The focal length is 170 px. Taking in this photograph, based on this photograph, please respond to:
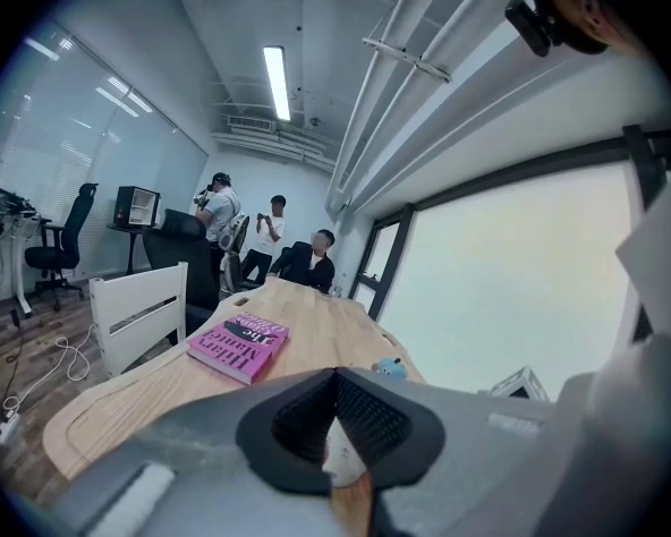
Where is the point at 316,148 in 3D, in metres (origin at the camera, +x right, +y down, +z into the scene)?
(-0.334, -2.257, 2.874)

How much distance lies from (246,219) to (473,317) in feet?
6.443

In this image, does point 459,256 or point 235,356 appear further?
point 459,256

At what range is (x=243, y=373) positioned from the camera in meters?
0.256

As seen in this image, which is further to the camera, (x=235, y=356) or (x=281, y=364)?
(x=281, y=364)

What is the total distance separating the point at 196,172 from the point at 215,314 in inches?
153.54

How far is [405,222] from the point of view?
5.217 ft

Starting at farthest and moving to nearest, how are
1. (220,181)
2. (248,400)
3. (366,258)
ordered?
(366,258), (220,181), (248,400)

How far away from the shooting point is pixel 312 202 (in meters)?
3.351

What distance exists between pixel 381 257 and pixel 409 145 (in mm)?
1265

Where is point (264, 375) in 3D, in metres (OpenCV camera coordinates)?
(-0.148, 0.223, 0.301)

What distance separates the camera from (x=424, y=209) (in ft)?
4.729

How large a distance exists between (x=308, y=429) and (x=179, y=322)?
0.713 m

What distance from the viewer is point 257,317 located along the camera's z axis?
490 millimetres

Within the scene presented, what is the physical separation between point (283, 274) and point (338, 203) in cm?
179.1

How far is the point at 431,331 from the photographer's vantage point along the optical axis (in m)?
0.977

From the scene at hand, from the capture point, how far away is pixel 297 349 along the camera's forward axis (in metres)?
0.446

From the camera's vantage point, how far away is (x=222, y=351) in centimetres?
28.4

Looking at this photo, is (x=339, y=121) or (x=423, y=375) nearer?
(x=423, y=375)

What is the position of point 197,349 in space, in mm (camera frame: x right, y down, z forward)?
(-273, 157, 259)

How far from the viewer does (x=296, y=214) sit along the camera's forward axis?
330.4 centimetres

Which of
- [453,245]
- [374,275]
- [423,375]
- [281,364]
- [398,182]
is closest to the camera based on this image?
[281,364]

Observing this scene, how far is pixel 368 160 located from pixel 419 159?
0.560 metres
